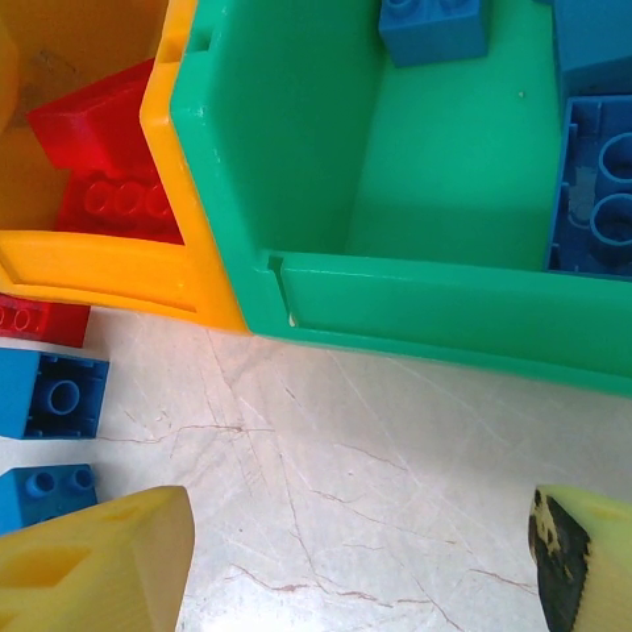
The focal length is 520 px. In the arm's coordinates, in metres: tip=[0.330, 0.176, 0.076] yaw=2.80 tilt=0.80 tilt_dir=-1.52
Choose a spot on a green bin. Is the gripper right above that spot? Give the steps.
Green bin: at (462, 317)
Spot straight below the gripper: (441, 491)
Gap right in the image ≈ 0.018 m
Gap up in the image ≈ 0.040 m
Image right, in the arm's axes = (cos(yaw), sin(yaw)) = (cos(2.80), sin(2.80)) = (-0.942, 0.335)
Image up, in the arm's axes = (-sin(yaw), cos(yaw)) = (-0.335, -0.942)
Move = gap right × image right + gap up × image up = 0.018 × (-0.942, 0.335) + 0.040 × (-0.335, -0.942) = (-0.030, -0.032) m
Goal = tip + move = (0.330, 0.176) + (-0.030, -0.032) = (0.300, 0.144) m
Distance to move = √((-0.030)² + (-0.032)²) = 0.044 m
Lined up (within 0.02 m)? 0.044 ≥ 0.02, so no
